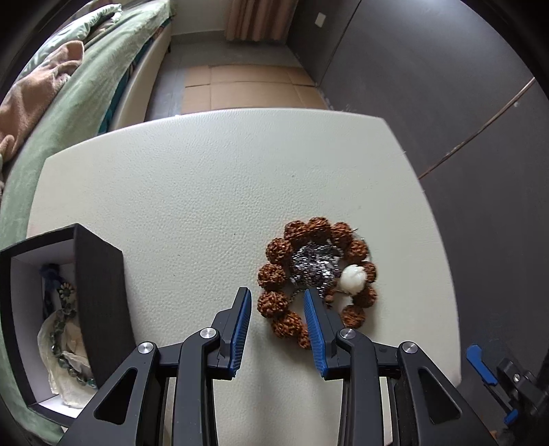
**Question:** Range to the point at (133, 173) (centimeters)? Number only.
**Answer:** 14.2

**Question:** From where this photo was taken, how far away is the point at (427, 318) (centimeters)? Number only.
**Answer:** 15.4

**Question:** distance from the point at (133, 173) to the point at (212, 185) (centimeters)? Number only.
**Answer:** 7.3

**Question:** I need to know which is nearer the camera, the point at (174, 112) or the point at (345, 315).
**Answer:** point at (345, 315)

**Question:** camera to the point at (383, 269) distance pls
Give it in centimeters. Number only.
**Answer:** 16.0

